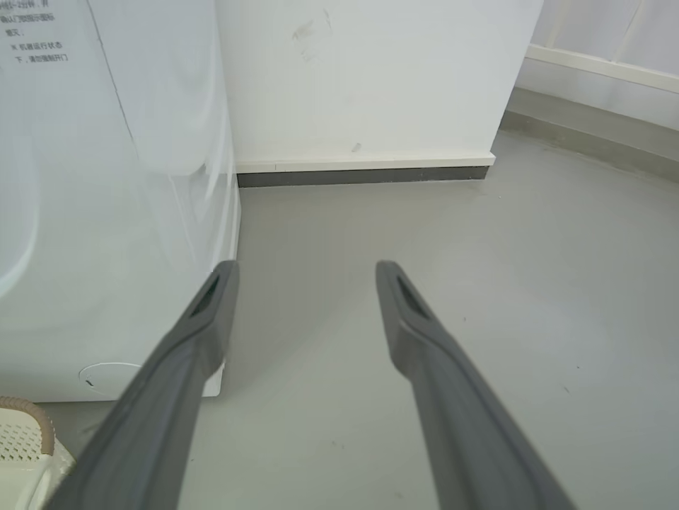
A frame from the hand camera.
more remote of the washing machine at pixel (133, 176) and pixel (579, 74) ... pixel (579, 74)
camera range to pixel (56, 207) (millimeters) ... 241
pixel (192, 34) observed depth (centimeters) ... 41
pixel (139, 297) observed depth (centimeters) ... 32
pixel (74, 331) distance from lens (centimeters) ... 35
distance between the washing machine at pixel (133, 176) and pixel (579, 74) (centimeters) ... 158
